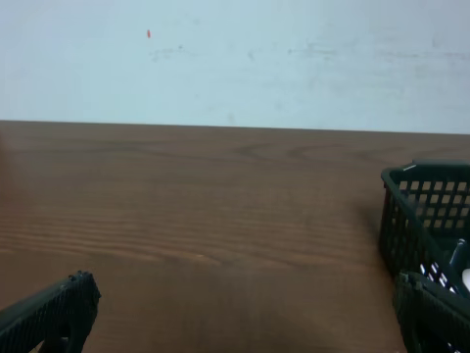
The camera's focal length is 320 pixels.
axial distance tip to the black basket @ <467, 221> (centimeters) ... 21.4
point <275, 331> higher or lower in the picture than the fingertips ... lower
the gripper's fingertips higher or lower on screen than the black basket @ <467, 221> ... lower
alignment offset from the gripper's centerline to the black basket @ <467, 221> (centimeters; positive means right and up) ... (24.3, -12.0)
